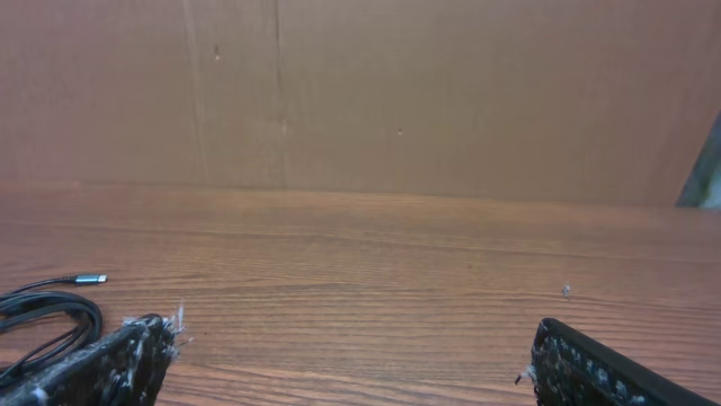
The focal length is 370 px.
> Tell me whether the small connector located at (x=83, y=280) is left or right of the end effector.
Left
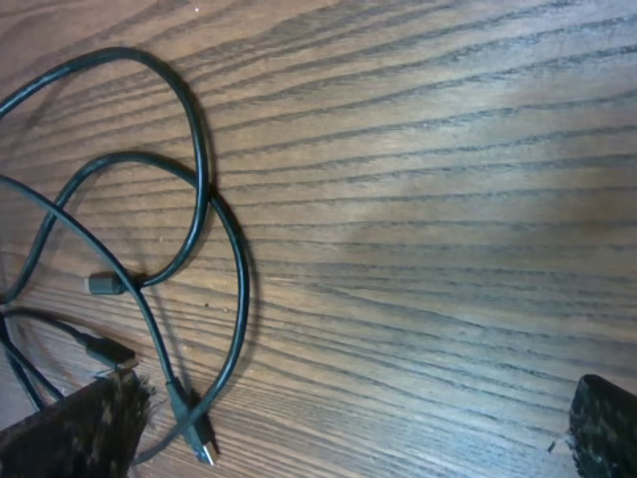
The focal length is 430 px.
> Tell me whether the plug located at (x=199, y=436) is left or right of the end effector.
Left
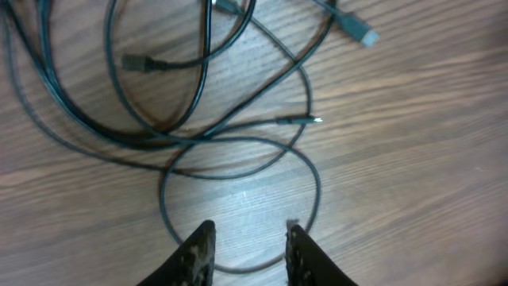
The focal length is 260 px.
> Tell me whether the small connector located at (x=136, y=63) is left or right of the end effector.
Left
